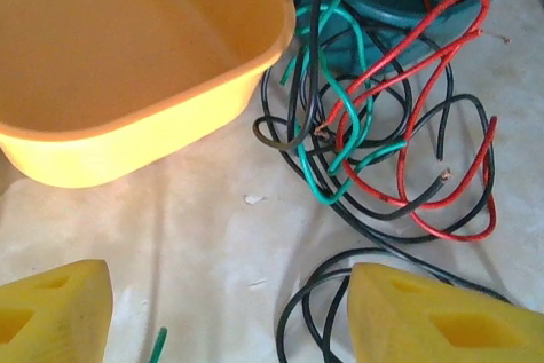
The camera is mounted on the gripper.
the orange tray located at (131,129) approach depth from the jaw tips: 8.5 centimetres
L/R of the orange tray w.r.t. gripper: left
